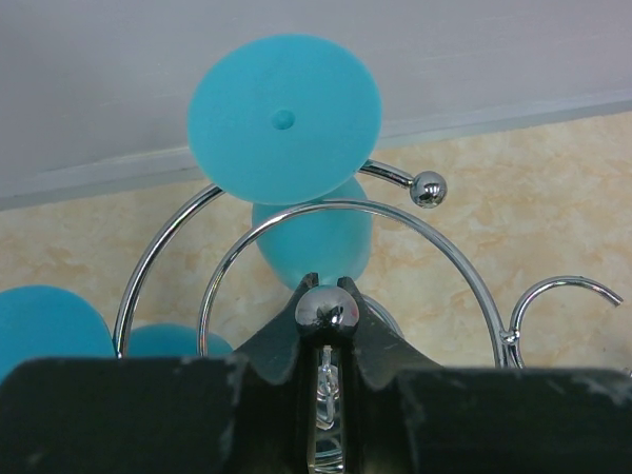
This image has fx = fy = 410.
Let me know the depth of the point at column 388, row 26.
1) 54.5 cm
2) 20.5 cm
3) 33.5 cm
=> 3
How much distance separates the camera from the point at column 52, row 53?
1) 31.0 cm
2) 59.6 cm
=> 1
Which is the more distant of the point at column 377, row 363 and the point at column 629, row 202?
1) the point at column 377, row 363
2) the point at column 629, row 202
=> 2
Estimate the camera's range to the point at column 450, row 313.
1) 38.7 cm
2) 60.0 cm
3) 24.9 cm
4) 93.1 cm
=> 1
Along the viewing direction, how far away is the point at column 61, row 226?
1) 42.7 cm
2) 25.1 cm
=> 1
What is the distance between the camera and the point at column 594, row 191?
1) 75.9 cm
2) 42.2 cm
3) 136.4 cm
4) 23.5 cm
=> 2
